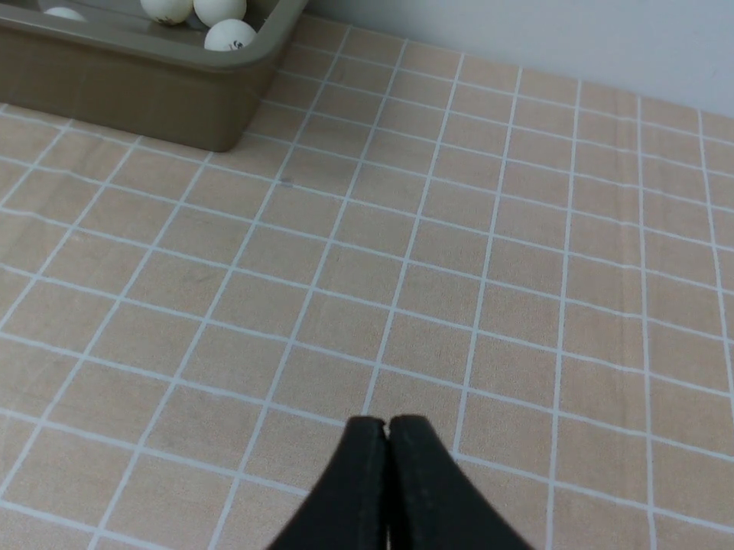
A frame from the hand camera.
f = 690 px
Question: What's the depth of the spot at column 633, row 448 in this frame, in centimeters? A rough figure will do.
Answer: Roughly 35 centimeters.

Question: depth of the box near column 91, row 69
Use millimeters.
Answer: Its depth is about 417 millimeters.

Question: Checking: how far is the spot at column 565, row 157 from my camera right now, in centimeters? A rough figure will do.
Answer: Approximately 50 centimeters.

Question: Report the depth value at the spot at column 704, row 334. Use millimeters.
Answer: I'd estimate 406 millimeters.

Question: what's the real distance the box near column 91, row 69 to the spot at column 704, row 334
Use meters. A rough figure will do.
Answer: Around 0.39 meters.

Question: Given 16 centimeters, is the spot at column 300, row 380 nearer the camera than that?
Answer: No

